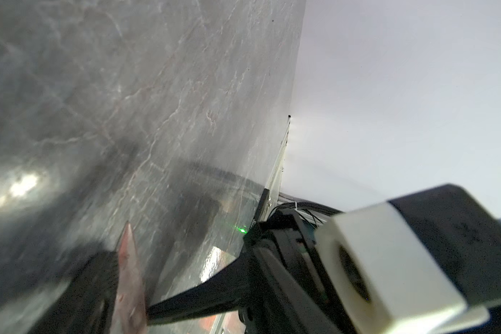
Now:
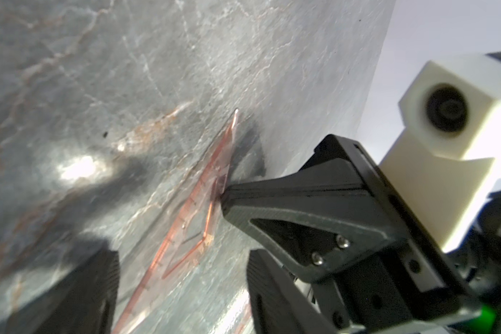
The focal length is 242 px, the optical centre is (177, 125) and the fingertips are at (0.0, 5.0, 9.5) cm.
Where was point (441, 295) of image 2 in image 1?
out of view
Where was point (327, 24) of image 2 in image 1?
[231, 51]
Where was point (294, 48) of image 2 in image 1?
[187, 108]
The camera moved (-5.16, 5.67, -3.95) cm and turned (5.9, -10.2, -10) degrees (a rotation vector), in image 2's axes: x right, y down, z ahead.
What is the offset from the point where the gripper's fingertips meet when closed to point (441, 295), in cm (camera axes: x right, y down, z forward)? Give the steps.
In image 1: out of view, so can't triangulate
Depth by eye ≈ 10.0 cm
Right of the camera ≈ 10.9 cm
Down from the camera ≈ 6.6 cm
From the fingertips = (right, down, depth) − fingertips = (10.9, 6.6, 10.0) − (0.0, 5.0, 9.5) = (10.9, 1.6, 0.5) cm
If I closed now, would that point be between the fingertips? no
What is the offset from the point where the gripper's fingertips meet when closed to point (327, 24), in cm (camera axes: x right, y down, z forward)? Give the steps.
In image 1: (231, 51)
Lens distortion: small
Without the rotation = (231, 51) rotated by (-5.9, 10.2, 10) degrees = (287, 88)
Disparity in y = 88 − 24 = 64 px
Pixels from centre = 88 − 125 = -37 px
Depth = (focal length × move down − pixels from centre × move ahead) / disparity = (242 × 5.67 − (-37) × (-3.95)) / 64 = (1372.14 − 146.15) / 64 = 1225.99 / 64 = 19.2 cm
Right of the camera ≈ 12.0 cm
Down from the camera ≈ -7.5 cm
From the fingertips = (right, down, depth) − fingertips = (12.0, -7.5, 19.2) − (0.0, 5.0, 9.5) = (12.0, -12.5, 9.7) cm
If I closed now, would that point be between the fingertips? no
